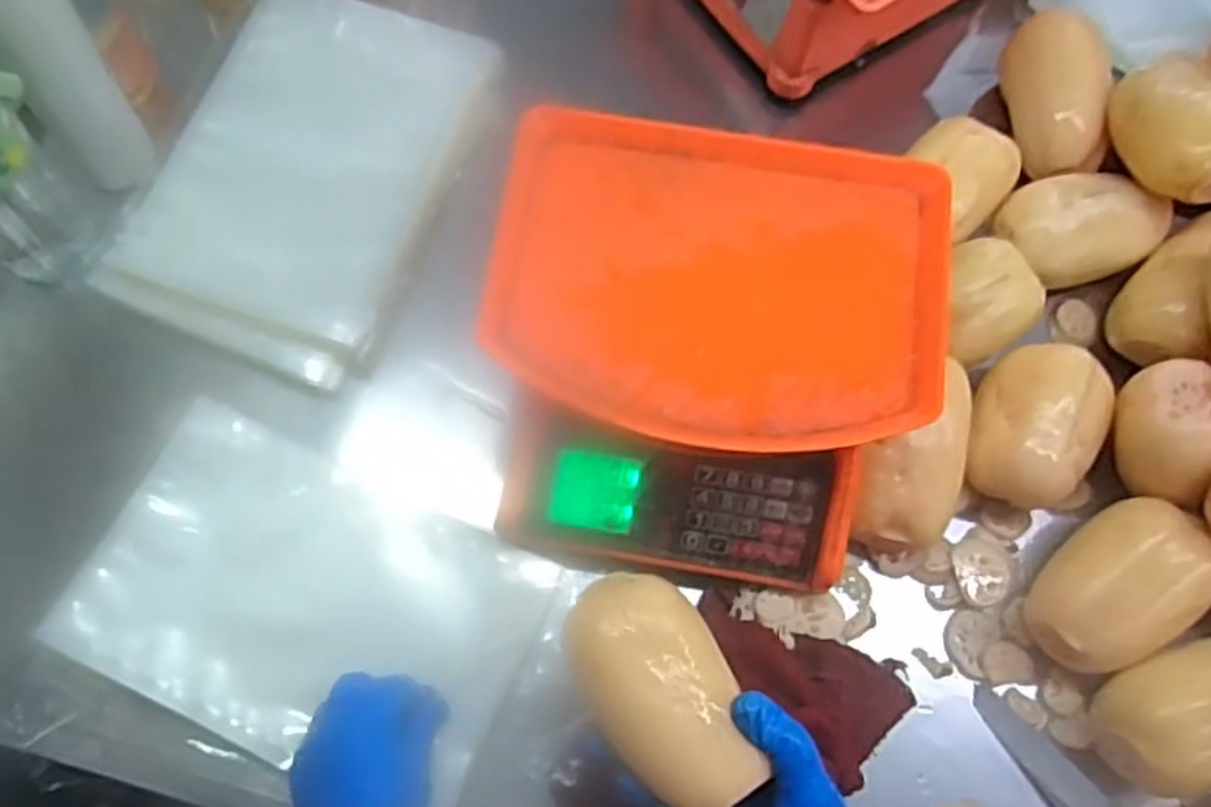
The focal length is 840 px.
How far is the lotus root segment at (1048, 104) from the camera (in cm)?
67.6
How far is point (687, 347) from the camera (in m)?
0.524
